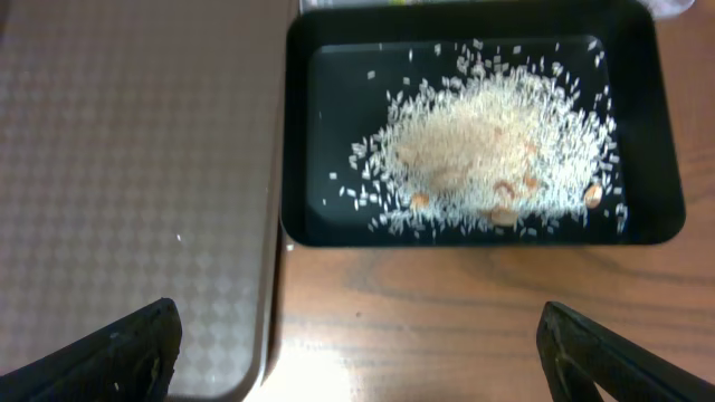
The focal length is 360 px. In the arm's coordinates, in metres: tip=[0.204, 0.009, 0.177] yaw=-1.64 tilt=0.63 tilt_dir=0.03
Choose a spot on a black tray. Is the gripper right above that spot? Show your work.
Black tray: pixel (346, 42)
Going straight down, the gripper lands at: (372, 293)
Gap right in the picture ~ -0.022 m
Gap up in the picture ~ 0.210 m
Picture right, in the arm's axes = (cos(yaw), sin(yaw)) = (cos(-1.64), sin(-1.64)) = (-0.069, -0.998)
Picture up, in the arm's axes = (-sin(yaw), cos(yaw)) = (0.998, -0.069)
Move = gap right * picture right + gap up * picture up = -0.022 * (-0.069, -0.998) + 0.210 * (0.998, -0.069) = (0.211, 0.007) m
Target = tip + move = (0.204, 0.009) + (0.211, 0.007) = (0.415, 0.016) m
Distance to move = sqrt(0.211**2 + 0.007**2) = 0.211 m
Lined up (within 0.02 m)? 0.211 >= 0.02, so no
